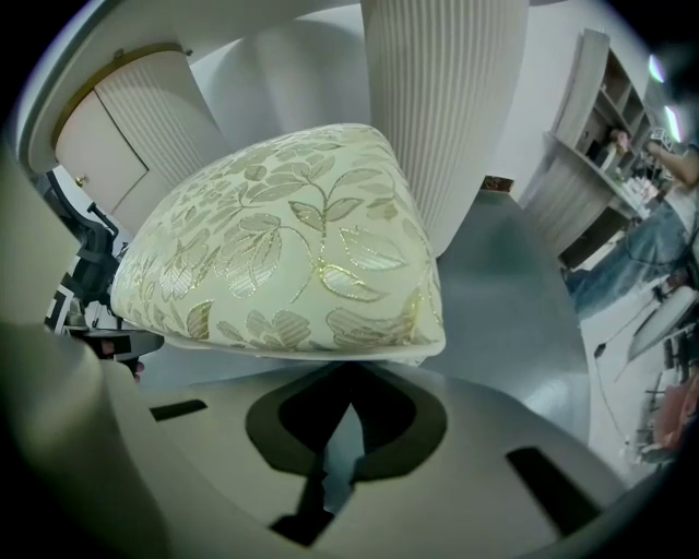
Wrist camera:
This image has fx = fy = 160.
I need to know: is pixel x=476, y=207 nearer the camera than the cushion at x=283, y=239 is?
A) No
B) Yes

A)

